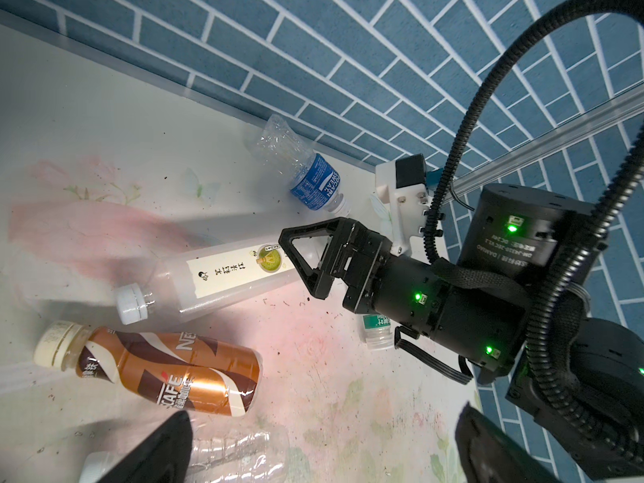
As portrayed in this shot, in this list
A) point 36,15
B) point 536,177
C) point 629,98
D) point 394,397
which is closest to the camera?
point 36,15

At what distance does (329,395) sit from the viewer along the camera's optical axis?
355 millimetres

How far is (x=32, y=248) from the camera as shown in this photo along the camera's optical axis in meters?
0.229

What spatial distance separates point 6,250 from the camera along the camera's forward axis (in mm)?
219

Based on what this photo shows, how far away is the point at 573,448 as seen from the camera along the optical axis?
130mm

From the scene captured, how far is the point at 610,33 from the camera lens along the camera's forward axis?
394 mm

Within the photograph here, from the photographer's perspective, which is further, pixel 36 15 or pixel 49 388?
pixel 36 15

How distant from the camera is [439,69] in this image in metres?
0.410

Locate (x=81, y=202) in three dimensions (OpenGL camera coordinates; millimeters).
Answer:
(-226, 34, -260)

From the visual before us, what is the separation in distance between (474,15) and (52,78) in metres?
0.463

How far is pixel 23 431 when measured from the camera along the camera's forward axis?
0.191 metres

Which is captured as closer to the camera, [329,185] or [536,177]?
[329,185]

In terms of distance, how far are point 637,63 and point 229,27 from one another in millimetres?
613

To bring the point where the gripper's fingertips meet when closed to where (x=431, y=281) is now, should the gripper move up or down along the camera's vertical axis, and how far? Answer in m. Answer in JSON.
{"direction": "up", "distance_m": 0.028}

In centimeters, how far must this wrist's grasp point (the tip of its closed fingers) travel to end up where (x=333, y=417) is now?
30.8

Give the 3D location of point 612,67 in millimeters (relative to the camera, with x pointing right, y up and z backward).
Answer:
(459, 255, -449)

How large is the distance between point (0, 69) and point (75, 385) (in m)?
0.271

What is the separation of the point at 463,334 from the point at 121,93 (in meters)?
0.404

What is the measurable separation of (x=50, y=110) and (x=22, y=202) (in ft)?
0.297

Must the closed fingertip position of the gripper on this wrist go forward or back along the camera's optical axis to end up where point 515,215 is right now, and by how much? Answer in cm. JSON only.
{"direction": "forward", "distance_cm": 5.9}

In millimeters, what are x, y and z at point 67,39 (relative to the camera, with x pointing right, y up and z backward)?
(-274, 203, -312)

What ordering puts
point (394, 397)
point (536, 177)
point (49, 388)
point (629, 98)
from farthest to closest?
point (536, 177) > point (629, 98) > point (394, 397) > point (49, 388)

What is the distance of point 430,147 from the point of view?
0.584 m

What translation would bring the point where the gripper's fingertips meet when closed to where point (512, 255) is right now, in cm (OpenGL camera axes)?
(10.9, 5.0, -6.3)

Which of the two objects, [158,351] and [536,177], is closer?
[158,351]

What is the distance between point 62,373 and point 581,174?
844 mm

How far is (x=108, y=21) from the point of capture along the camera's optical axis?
307 mm
